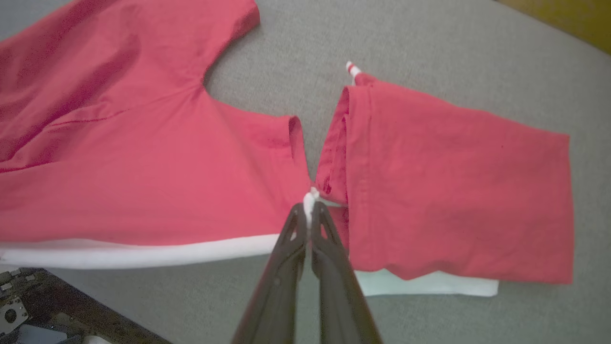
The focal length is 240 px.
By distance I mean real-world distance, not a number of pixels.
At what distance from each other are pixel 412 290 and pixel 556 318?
0.13m

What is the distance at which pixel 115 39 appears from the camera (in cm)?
23.1

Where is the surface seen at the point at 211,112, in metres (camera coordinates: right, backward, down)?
(-0.090, -0.223, -0.075)

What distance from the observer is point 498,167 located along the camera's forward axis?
0.21 metres

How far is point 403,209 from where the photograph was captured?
192 mm

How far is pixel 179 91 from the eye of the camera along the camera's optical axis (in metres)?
0.23

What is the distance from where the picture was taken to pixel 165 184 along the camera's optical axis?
199 mm

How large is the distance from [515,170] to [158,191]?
31.4 centimetres

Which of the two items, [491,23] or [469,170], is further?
[491,23]

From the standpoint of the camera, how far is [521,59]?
0.27 m

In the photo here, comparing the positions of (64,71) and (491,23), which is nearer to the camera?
(64,71)

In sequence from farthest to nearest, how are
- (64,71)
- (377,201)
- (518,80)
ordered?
(518,80) → (64,71) → (377,201)

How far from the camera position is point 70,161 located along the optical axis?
0.681ft

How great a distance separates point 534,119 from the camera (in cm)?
24.6

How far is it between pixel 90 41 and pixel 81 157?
0.414 ft

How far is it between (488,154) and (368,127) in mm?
118

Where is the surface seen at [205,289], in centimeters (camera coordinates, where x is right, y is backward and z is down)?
(-9.4, -21.9, 9.1)

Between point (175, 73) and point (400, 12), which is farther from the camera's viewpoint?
point (400, 12)

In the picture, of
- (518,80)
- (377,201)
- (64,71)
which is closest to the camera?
(377,201)

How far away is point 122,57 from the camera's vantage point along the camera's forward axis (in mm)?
232

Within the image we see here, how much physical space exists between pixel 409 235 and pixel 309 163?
0.353 feet

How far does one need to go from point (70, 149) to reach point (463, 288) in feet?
1.27

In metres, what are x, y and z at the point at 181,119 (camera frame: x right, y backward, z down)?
(-0.119, -0.224, -0.069)
